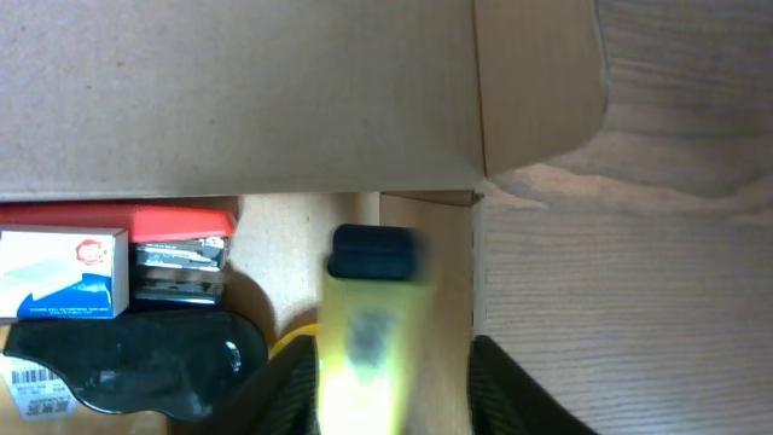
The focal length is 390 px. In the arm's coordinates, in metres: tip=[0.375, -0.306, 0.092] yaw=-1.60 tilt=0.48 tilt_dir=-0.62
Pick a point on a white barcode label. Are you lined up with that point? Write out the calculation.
White barcode label: pixel (44, 399)
Spot straight below the gripper: (385, 356)
Gap right in the image ≈ -0.111 m
Gap up in the image ≈ -0.040 m
Image right, in the arm's axes = (cos(yaw), sin(yaw)) = (cos(-1.60), sin(-1.60)) = (-0.029, -1.000)
Image up, in the arm's axes = (-sin(yaw), cos(yaw)) = (1.000, -0.029)
Move = gap right · image right + gap up · image up = -0.111 · (-0.029, -1.000) + (-0.040) · (1.000, -0.029) = (-0.037, 0.112) m
Goal = tip + move = (0.375, -0.306) + (-0.037, 0.112) = (0.338, -0.194) m
Distance to move = √((-0.037)² + 0.112²) = 0.118 m
Lined up (within 0.02 m)? 0.118 ≥ 0.02, so no
